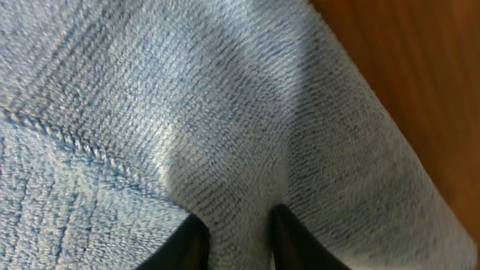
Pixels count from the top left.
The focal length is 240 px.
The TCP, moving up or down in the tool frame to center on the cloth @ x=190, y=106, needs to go 5cm up.
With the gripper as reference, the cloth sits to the left.
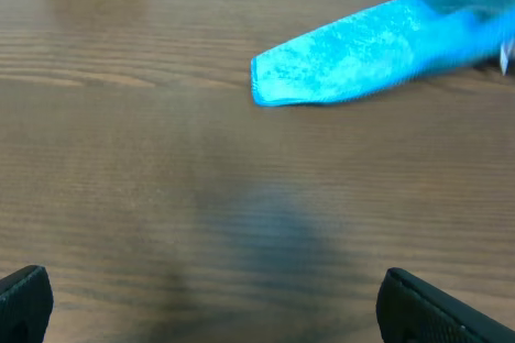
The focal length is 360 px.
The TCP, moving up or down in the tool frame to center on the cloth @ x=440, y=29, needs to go 4cm up.
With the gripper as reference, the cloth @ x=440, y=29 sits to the right.
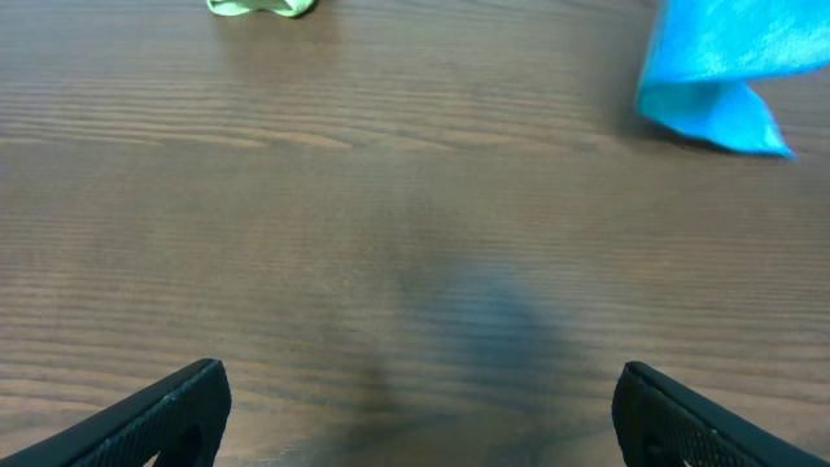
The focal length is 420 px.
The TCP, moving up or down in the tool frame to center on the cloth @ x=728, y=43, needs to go 7cm up.
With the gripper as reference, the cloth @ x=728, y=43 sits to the right.
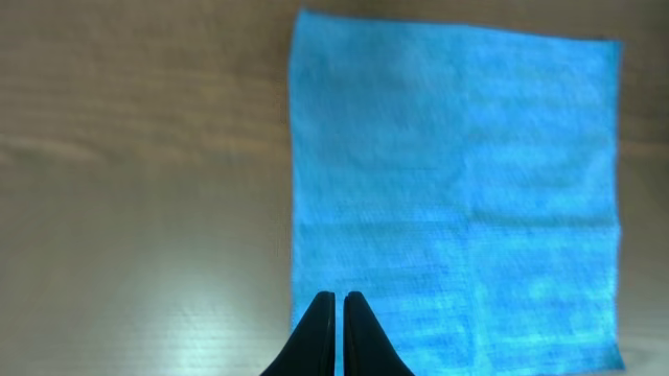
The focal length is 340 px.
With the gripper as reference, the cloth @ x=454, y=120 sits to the right.
